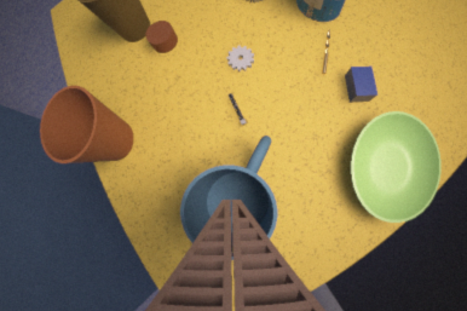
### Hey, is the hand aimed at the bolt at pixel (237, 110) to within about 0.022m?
Yep

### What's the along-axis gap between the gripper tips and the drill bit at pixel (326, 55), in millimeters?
The along-axis distance from the fingertips to the drill bit at pixel (326, 55) works out to 204mm.

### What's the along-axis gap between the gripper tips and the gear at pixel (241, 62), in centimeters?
The forward offset of the gear at pixel (241, 62) from the gripper's fingertips along the gripper's axis is 20.9cm.

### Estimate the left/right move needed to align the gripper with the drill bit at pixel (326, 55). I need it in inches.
Laterally, the drill bit at pixel (326, 55) lies away from the gripper tips by 4.8in right.

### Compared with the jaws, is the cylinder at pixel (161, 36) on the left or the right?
In this image, the cylinder at pixel (161, 36) sits on the gripper's left.

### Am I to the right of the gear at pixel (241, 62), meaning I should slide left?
Nope

